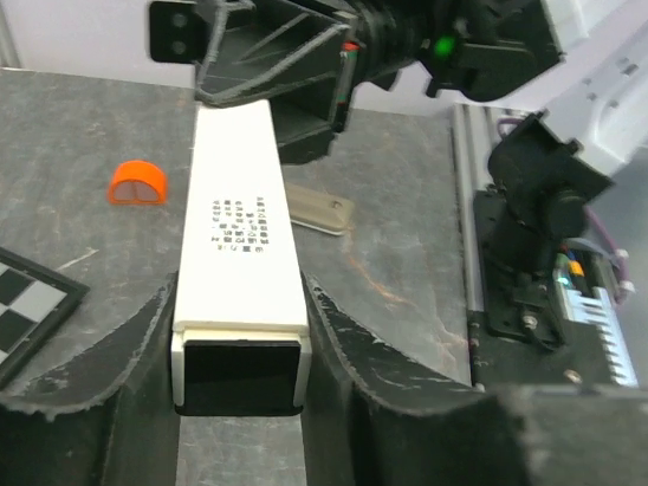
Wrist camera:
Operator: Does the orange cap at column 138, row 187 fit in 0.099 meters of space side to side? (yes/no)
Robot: yes
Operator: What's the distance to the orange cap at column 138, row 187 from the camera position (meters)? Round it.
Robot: 0.58 meters
